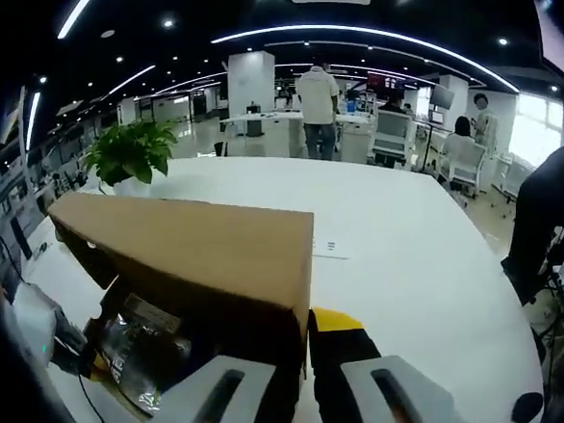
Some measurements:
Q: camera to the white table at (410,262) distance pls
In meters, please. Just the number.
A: 0.355
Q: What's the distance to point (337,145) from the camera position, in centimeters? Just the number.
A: 295.3
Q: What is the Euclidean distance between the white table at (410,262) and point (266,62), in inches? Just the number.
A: 237.3
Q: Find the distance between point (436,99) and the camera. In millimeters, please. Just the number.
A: 2092
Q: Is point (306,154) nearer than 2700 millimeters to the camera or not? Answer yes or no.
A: no
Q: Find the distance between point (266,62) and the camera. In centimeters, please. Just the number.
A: 453.3
